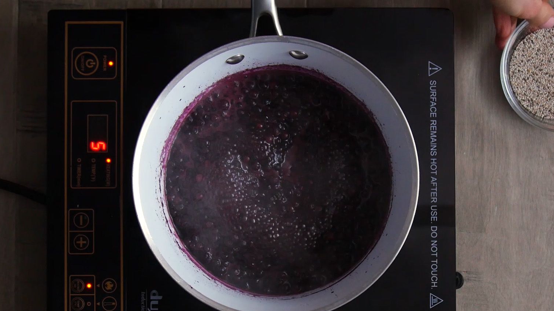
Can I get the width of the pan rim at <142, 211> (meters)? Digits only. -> 0.20
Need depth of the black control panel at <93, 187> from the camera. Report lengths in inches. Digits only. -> 17
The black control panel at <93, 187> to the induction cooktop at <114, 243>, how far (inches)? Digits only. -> 2
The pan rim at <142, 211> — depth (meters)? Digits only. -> 0.40
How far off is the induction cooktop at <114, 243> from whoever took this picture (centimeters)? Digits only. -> 44
